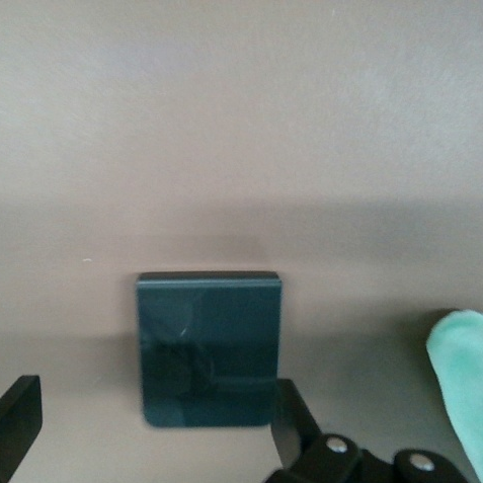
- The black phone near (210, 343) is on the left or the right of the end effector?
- Going by the photo, right.
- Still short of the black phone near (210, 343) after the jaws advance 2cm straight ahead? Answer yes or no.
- yes
